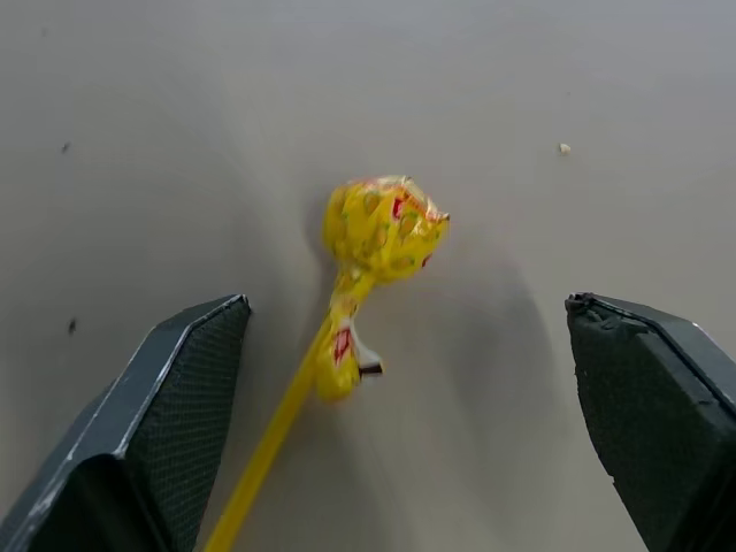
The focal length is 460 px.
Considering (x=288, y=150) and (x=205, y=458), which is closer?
(x=205, y=458)

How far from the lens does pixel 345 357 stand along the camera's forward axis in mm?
96

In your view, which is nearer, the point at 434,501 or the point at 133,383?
the point at 133,383

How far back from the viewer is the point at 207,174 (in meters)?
0.118

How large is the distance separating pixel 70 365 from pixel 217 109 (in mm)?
76

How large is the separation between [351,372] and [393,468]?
0.023 metres

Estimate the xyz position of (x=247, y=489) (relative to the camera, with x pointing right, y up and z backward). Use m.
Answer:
(-0.022, -0.042, -0.089)

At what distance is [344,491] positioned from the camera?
9.4cm

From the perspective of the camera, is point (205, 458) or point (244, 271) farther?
point (244, 271)

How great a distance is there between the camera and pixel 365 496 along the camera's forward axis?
0.095 meters

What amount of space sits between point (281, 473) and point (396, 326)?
4.1 cm

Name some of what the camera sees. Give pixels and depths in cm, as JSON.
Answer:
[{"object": "yellow lollipop", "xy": [381, 225], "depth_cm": 10.0}]

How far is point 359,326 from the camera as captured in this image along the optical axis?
0.108m

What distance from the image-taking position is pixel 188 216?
113mm

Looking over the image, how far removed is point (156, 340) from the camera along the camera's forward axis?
0.072 metres

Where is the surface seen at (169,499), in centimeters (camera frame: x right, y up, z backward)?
(-2.7, -3.2, -6.4)

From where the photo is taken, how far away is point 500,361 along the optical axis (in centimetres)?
10.8

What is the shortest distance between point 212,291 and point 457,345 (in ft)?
0.196
